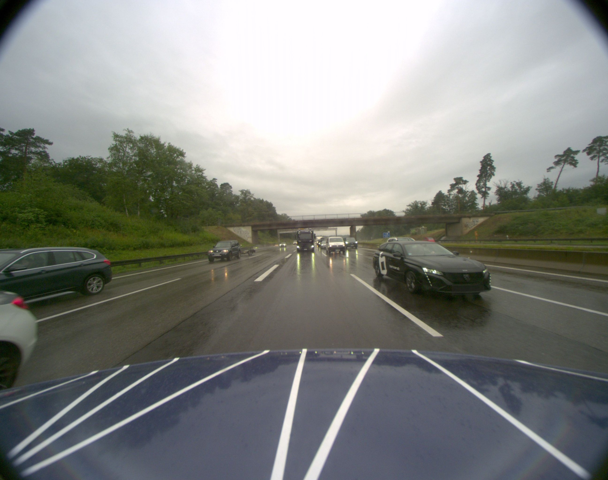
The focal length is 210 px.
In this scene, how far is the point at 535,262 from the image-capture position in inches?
379

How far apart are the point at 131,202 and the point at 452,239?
2278 inches

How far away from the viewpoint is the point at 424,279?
222 inches

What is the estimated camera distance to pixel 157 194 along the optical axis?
2862 cm

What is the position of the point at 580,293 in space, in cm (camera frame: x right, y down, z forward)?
(1039, 191, 805)

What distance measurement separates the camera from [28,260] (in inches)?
217

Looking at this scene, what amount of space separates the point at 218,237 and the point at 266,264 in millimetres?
21375

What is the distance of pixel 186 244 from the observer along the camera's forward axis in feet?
83.2

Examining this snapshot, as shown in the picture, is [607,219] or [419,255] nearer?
[419,255]

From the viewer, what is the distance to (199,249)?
2617 centimetres

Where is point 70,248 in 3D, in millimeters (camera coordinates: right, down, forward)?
(-14151, 338, 12887)

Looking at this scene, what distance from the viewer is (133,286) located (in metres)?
8.73

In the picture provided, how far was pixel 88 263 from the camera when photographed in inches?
273

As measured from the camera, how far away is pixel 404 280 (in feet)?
20.2

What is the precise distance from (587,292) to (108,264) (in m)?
17.5

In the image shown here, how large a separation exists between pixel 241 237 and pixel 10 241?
3630 centimetres

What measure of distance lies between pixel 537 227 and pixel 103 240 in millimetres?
55037

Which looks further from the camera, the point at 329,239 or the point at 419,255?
the point at 329,239

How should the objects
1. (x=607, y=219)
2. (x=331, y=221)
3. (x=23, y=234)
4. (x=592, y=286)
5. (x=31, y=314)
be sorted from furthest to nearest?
(x=331, y=221) > (x=607, y=219) > (x=23, y=234) > (x=592, y=286) > (x=31, y=314)

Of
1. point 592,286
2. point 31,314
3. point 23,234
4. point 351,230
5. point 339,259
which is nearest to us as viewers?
point 31,314

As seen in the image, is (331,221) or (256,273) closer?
(256,273)

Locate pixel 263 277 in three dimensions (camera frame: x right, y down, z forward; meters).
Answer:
(-1.94, 1.65, 9.92)

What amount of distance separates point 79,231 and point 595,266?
2850cm
